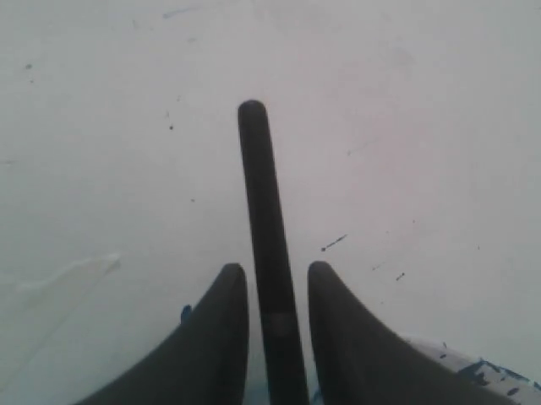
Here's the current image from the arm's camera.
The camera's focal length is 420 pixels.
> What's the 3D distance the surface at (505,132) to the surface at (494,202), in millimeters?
I get 54 millimeters.
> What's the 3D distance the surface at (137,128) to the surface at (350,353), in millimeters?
I get 101 millimeters.
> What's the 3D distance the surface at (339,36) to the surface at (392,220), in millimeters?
I get 93 millimeters.
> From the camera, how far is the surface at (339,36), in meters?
It's 0.205 meters away.
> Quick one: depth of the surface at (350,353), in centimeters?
7.3 centimeters or so.
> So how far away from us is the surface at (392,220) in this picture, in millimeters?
194 millimeters.
